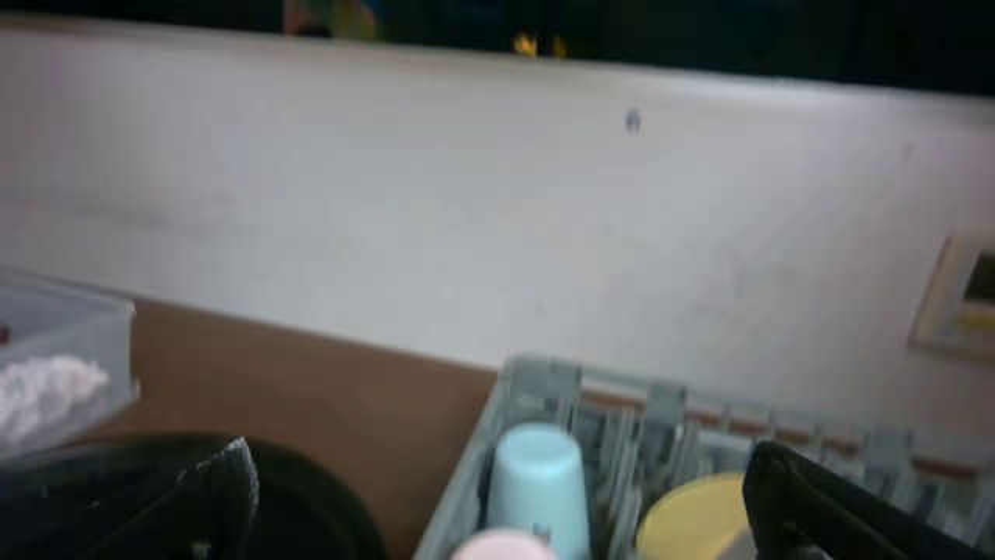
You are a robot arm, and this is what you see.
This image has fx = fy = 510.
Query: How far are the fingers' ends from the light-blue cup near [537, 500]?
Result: Roughly 244 mm.
